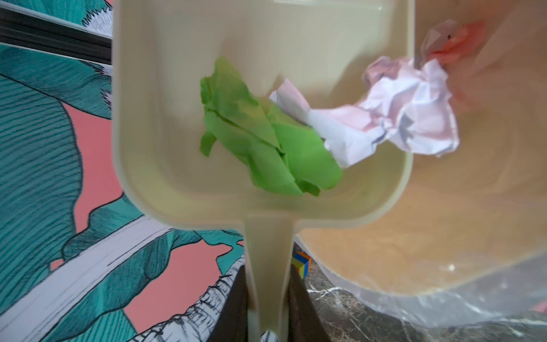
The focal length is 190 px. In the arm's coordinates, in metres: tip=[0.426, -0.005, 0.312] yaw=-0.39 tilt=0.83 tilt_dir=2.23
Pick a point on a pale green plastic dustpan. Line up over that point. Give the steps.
Pale green plastic dustpan: at (316, 42)
Spot straight below the gripper: (300, 251)
Gap right in the image ≈ 0.018 m
Gap up in the image ≈ 0.100 m
Image right, in the arm's axes = (cos(yaw), sin(yaw)) = (cos(-0.39), sin(-0.39)) = (0.925, -0.380)
Image up, in the arm's axes = (-sin(yaw), cos(yaw)) = (0.380, 0.925)
Move = gap right · image right + gap up · image up = 0.018 · (0.925, -0.380) + 0.100 · (0.380, 0.925) = (0.055, 0.086) m
New position = tip + move = (0.426, -0.005) + (0.055, 0.086) = (0.481, 0.081) m
Distance to move = √(0.055² + 0.086²) = 0.102 m
Lined up to begin with (within 0.02 m)? 0.102 ≥ 0.02, so no
